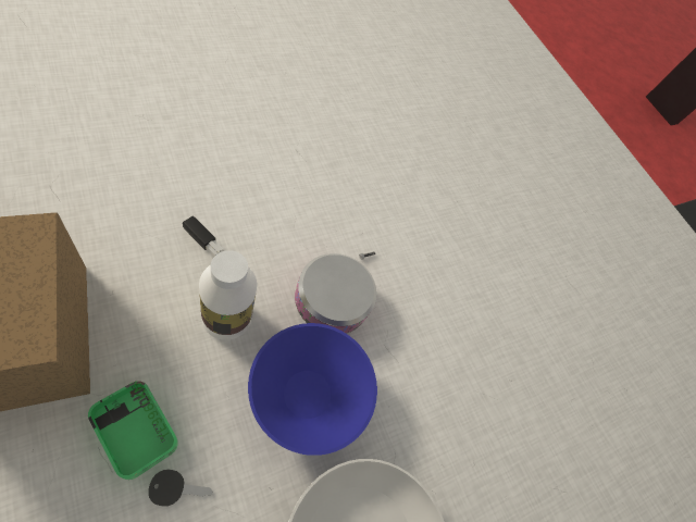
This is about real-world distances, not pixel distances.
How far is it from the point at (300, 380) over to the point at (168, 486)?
About 14.4 centimeters

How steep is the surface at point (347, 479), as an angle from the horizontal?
About 40 degrees

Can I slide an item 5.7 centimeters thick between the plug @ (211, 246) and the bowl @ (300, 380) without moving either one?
Yes

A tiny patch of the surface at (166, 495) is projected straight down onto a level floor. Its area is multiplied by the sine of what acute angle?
About 90 degrees

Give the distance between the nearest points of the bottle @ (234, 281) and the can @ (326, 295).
About 4.7 centimeters

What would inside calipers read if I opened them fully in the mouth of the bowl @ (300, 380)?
About 11.3 centimeters

